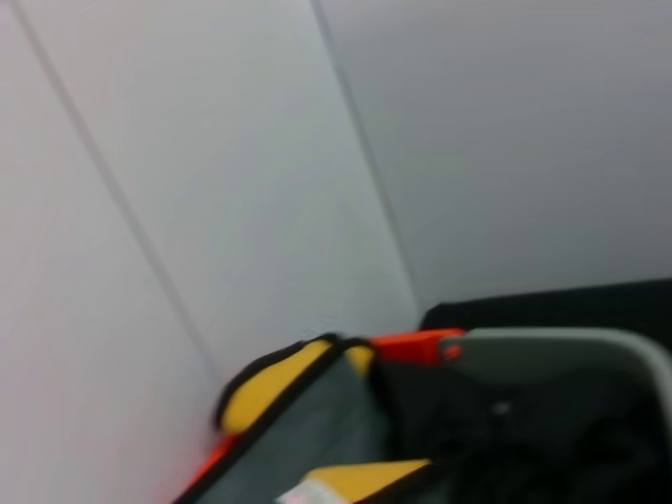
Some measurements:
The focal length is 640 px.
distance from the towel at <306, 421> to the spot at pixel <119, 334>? ~113 mm
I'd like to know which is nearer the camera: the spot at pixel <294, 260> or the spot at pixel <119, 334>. the spot at pixel <119, 334>
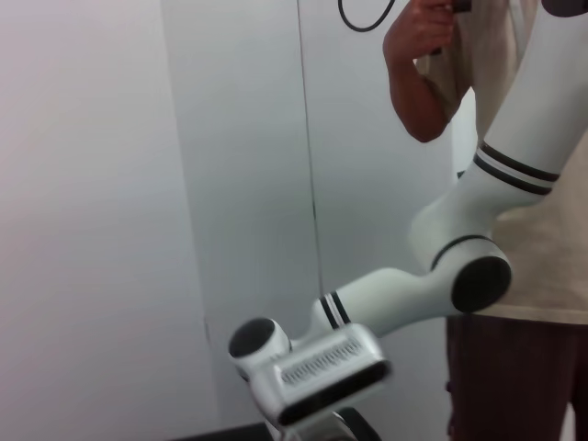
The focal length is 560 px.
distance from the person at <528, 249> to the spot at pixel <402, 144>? ~755 mm
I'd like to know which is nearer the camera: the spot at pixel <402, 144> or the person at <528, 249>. the person at <528, 249>
